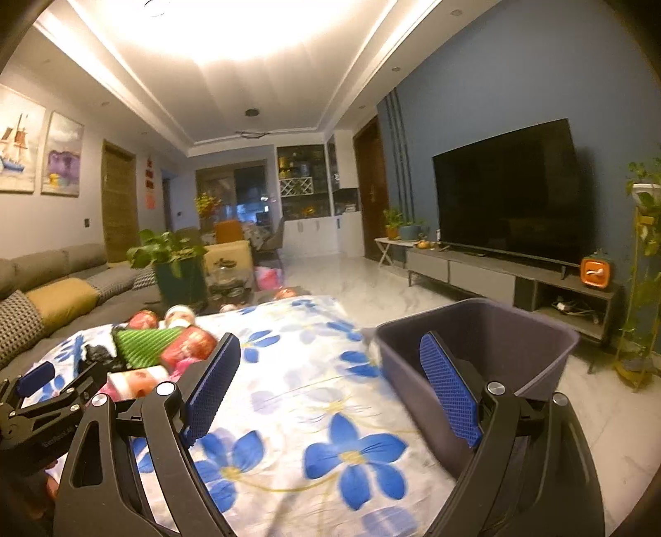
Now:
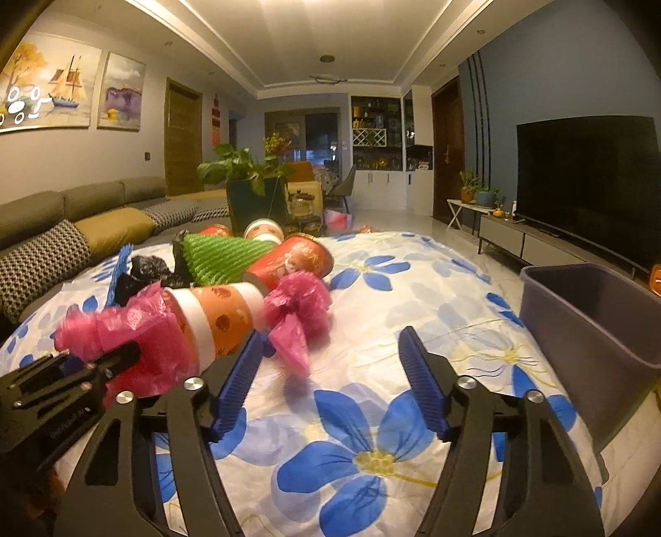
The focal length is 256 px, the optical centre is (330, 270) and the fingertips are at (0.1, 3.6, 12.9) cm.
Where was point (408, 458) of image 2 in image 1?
[246, 471]
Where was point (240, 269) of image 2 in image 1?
[158, 354]
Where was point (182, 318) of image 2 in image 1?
[117, 392]
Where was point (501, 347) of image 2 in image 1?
[328, 400]
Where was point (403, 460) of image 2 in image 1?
[244, 472]
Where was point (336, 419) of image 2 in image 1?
[210, 448]
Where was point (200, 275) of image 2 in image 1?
[132, 360]
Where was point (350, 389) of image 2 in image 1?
[217, 431]
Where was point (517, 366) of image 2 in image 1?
[339, 414]
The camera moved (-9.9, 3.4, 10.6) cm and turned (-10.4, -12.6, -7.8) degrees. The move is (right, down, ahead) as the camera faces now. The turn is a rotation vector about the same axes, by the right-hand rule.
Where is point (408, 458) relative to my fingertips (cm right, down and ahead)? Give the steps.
Match in image 1: (246, 471)
Lens distortion: too large to triangulate
Depth by eye ≈ 11.0 cm
Right of the camera ≈ 4.4 cm
Down from the camera ≈ 10.5 cm
From the fingertips = (right, down, depth) − fingertips = (4.4, 10.5, 11.0) − (0.1, 3.6, 12.9) = (4.3, 6.9, -1.9) cm
If I closed now, would that point be between the fingertips? no
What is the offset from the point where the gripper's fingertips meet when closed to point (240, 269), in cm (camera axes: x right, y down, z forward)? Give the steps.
Match in image 1: (158, 354)
Lens distortion: too large to triangulate
Depth by eye ≈ 28.3 cm
Right of the camera ≈ -10.3 cm
Down from the camera ≈ -0.1 cm
From the fingertips = (right, down, depth) − fingertips = (-10.3, -0.1, 28.3) − (0.1, 3.6, 12.9) = (-10.4, -3.7, 15.4) cm
If I closed now, would that point be between the fingertips? no
